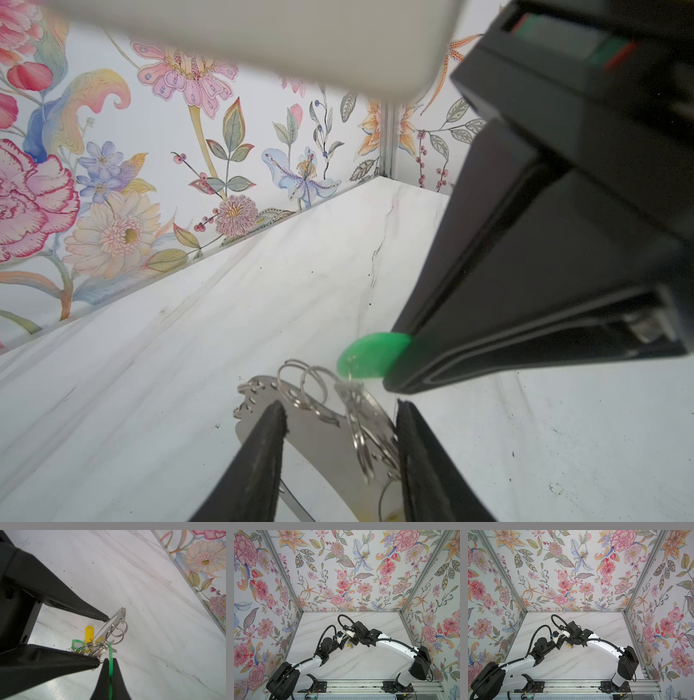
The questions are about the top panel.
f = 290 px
So how far away from us is the spot at pixel (418,180) in this picture, in cm? Reply in plain English.
It's roughly 82.3 cm from the lens.
What is the depth value of the spot at pixel (369,207), in cm? Reply in plain English.
It's about 65.5 cm away.
How far does the spot at pixel (9,284) lie from the point of view of this shot, in cm? Reply in plain English.
It's about 37.5 cm away.
